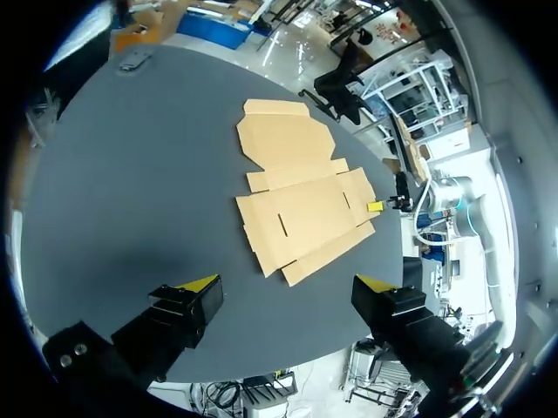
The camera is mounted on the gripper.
Q: Estimate the camera's range to pixel (x=331, y=281).
A: Maybe 15.5 inches.
Q: What's the camera depth reading for pixel (x=267, y=212)?
A: Pixel (x=267, y=212) sits about 13.0 inches away.
Q: Which is nearest the camera out of the box at (x=296, y=196) and pixel (x=187, y=242)?
A: Closer: pixel (x=187, y=242)
